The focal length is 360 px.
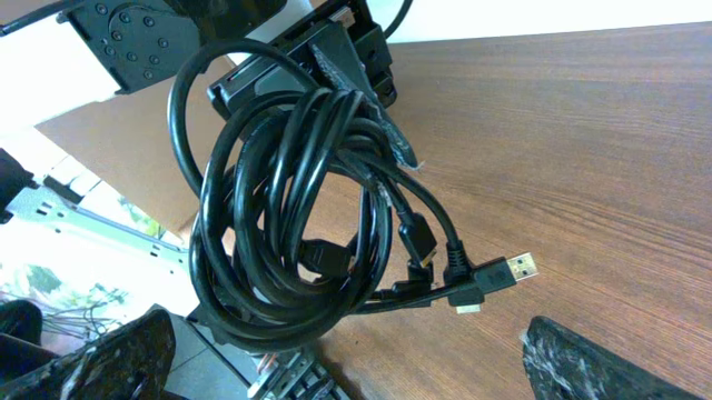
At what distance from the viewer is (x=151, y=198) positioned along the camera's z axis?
2.936 ft

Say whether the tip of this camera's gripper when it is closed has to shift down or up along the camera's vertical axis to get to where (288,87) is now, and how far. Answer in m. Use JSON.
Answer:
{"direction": "up", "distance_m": 0.092}

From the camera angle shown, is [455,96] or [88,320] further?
[88,320]

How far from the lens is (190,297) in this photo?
413mm

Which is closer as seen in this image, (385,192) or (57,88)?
(385,192)

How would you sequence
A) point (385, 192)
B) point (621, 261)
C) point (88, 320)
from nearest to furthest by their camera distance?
point (385, 192) → point (621, 261) → point (88, 320)

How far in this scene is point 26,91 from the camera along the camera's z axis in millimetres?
253

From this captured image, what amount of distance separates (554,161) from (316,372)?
43.5cm

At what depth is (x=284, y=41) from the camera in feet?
0.648

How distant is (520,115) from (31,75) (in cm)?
62.3

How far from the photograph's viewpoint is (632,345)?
1.092 feet

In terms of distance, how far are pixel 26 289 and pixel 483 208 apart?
8.838 ft

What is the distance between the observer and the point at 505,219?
488mm

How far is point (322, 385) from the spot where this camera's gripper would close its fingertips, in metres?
0.394

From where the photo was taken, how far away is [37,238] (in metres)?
0.357

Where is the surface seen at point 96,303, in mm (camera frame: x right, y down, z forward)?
(-1645, 670, 2292)

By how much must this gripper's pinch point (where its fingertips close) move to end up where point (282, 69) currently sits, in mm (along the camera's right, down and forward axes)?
(-35, -100, 86)

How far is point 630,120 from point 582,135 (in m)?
0.059

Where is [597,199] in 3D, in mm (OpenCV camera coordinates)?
(303, 0, 442)

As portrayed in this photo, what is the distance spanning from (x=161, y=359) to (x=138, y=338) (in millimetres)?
13

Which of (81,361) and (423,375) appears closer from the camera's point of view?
(81,361)

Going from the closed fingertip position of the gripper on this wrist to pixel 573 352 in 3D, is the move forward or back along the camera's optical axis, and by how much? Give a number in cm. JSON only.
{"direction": "back", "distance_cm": 1.9}

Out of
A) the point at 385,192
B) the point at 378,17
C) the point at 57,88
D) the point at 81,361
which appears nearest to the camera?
the point at 81,361

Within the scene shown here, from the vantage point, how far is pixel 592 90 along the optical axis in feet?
1.852

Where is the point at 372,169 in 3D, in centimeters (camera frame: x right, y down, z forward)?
(0.9, -1.3, 16.2)

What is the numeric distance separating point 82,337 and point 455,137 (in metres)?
2.645

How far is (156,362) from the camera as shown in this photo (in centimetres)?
8.6
